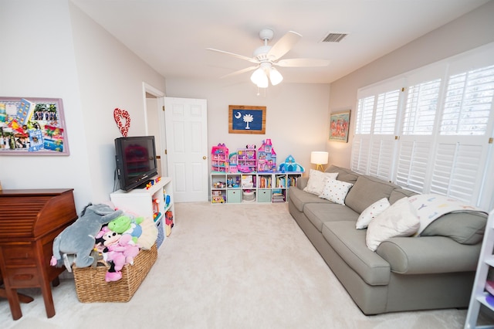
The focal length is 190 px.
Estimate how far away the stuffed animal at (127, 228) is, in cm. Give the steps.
Opposite edges: (109, 222), (140, 236)
Actual size ≈ 32.2 cm
Apparent size = √((140 - 109)² + (236 - 222)²) = 34 px
Distance = focal length × actual size / apparent size = 190 × 32.2 / 34 = 179.9 cm
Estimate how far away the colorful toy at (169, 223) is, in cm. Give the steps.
Opposite edges: (168, 210), (169, 236)
Actual size ≈ 37.9 cm
Apparent size = √((169 - 168)² + (236 - 210)²) = 26 px
Distance = focal length × actual size / apparent size = 190 × 37.9 / 26 = 277.0 cm
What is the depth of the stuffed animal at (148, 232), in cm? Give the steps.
Opposite edges: (150, 218), (144, 250)
Actual size ≈ 32.8 cm
Apparent size = √((150 - 144)² + (250 - 218)²) = 33 px
Distance = focal length × actual size / apparent size = 190 × 32.8 / 33 = 188.8 cm
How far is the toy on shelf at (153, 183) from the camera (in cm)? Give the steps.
Opposite edges: (145, 188), (161, 177)
Actual size ≈ 25.8 cm
Apparent size = √((161 - 145)² + (188 - 177)²) = 19 px
Distance = focal length × actual size / apparent size = 190 × 25.8 / 19 = 258.0 cm
